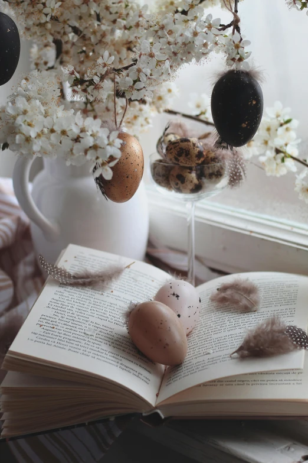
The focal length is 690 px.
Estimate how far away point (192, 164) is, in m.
0.61
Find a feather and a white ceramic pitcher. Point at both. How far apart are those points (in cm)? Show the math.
Feather: at (83, 274), depth ~ 62.0 cm
White ceramic pitcher: at (79, 211), depth ~ 67.1 cm
Offset across the image ~ 5.9 cm
Depth offset = 67.1 - 62.0 = 5.1 cm
Straight-line distance = sqrt(offset across the image**2 + depth offset**2) = sqrt(5.9**2 + 5.1**2) = 7.8 cm
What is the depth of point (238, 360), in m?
0.53
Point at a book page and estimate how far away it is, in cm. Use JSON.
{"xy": [93, 324], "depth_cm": 57.2}
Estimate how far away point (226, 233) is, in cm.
73.4
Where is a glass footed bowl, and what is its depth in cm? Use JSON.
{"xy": [188, 178], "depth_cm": 61.5}
